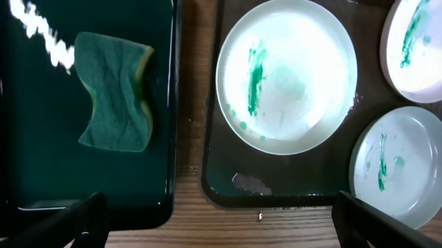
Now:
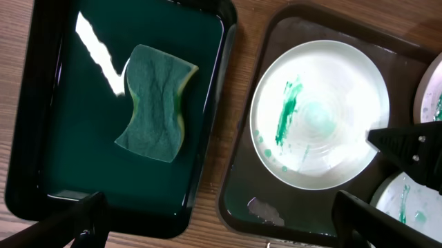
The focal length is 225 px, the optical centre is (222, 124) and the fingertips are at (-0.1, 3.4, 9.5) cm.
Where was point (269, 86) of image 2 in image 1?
[232, 57]
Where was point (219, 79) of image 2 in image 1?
[176, 57]
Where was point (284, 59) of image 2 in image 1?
[243, 25]
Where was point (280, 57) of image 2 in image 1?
[238, 23]
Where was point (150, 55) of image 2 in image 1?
[95, 42]
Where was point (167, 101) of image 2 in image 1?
[125, 88]
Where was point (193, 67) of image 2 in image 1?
[147, 48]
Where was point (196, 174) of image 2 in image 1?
[172, 159]
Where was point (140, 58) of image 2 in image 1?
[85, 48]
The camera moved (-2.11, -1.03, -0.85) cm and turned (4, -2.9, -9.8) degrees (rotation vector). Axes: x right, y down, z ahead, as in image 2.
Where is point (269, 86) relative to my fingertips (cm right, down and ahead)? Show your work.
Match in image 1: (232, 57)
Lens distortion: small
With the camera's turn undone = (232, 57) rotated by (-4, 2.9, 9.8) degrees = (253, 77)
Disparity in x = 253 - 269 = -16 px
Pixels from centre = 253 - 222 = 31 px
Depth = (focal length * move right - pixels from centre * move ahead) / disparity = (225 * (-2.11) - 31 * (-0.85)) / (-16) = (-474.75 - (-26.35)) / (-16) = -448.4 / (-16) = 28.0 cm
Right of the camera = (x - centre x) * depth / focal length = (269 - 222) * 28.0 / 225 = 5.8 cm
Down from the camera = (y - centre y) * depth / focal length = (86 - 124) * 28.0 / 225 = -4.7 cm
From the fingertips = (right, down, depth) - fingertips = (5.8, -4.7, 28.0) - (-0.1, 3.4, 9.5) = (5.9, -8.1, 18.5) cm
Would the fingertips close on that exact spot? no
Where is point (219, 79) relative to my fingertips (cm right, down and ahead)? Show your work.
Match in image 1: (176, 57)
Lens distortion: small
With the camera's turn undone = (176, 57) rotated by (-4, 2.9, 9.8) degrees = (199, 68)
Disparity in x = 199 - 219 = -20 px
Pixels from centre = 199 - 222 = -23 px
Depth = (focal length * move right - pixels from centre * move ahead) / disparity = (225 * (-2.11) - (-23) * (-0.85)) / (-20) = (-474.75 - 19.55) / (-20) = -494.3 / (-20) = 24.7 cm
Right of the camera = (x - centre x) * depth / focal length = (219 - 222) * 24.7 / 225 = -0.3 cm
Down from the camera = (y - centre y) * depth / focal length = (79 - 124) * 24.7 / 225 = -4.9 cm
From the fingertips = (right, down, depth) - fingertips = (-0.3, -4.9, 24.7) - (-0.1, 3.4, 9.5) = (-0.2, -8.3, 15.2) cm
Would the fingertips close on that exact spot? no
